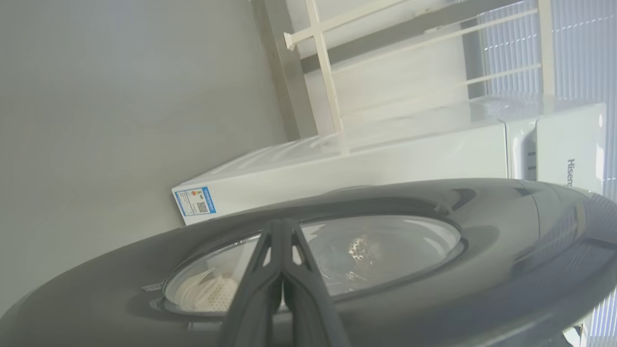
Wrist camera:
distance from camera to point (529,164)? No need to be exact. Say it as you would aloud.
=> Thirty-nine centimetres.
Find the depth of point (45,273). No need to be exact. Say it as you would aloud.
=> Forty centimetres.
point (519,150) or point (321,0) nearer to camera
=> Point (519,150).
